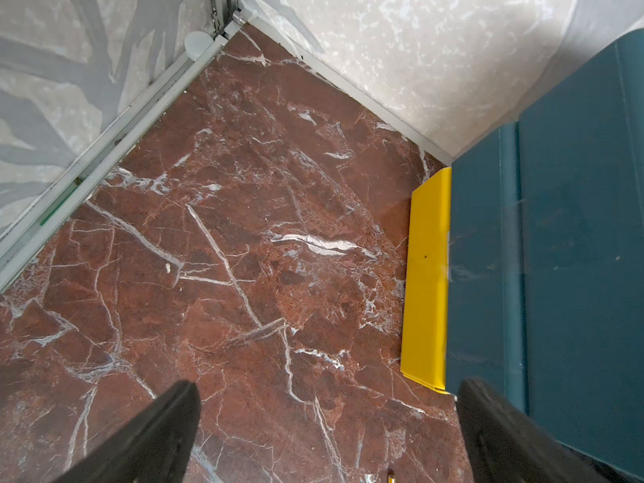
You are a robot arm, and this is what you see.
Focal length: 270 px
- Is the point at 469,348 or is the point at 628,256 the farther one from the camera?
- The point at 469,348.
- Estimate the distance that separates the point at 292,216 and the point at 440,21.
- 9.8 inches.
- Tell me the distance from the camera to the point at 292,216.
- 12.3 inches.
